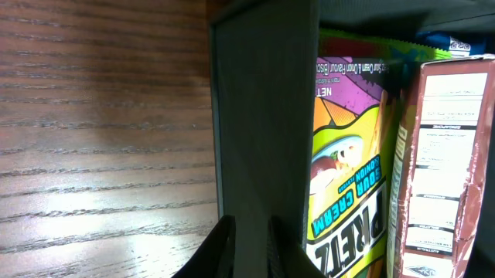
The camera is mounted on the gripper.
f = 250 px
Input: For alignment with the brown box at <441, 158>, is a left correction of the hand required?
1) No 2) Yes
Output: 1)
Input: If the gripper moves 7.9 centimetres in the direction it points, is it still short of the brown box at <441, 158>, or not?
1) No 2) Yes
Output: 1)
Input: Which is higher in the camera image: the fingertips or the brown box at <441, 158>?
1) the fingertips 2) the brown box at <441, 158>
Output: 2)
